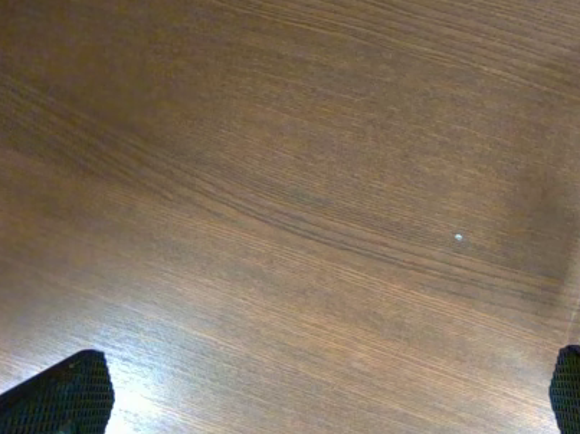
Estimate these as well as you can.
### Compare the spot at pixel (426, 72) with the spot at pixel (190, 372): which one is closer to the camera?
spot at pixel (426, 72)

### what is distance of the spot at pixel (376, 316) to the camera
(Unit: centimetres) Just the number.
37.1

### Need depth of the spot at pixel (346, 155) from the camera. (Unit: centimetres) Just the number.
37.3

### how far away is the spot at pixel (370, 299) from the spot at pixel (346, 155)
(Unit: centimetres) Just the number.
11.7

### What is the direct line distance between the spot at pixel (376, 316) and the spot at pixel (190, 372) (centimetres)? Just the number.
16.7

